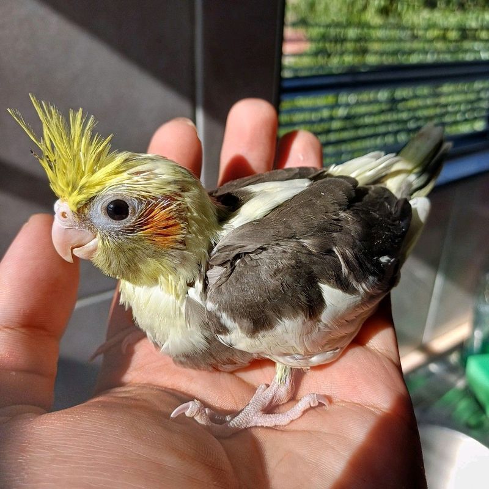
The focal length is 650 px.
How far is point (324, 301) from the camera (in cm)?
18.6
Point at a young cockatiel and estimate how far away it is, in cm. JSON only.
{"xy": [239, 252], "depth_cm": 18.3}
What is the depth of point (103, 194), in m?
0.17
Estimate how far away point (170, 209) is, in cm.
18.0
